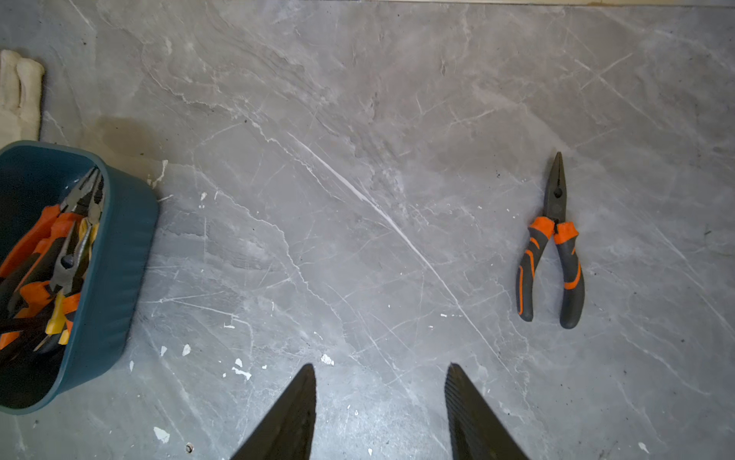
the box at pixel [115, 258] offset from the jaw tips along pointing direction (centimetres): 16.4
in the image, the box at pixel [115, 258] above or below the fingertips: above
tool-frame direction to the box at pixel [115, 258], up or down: down
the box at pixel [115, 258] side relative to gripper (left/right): left
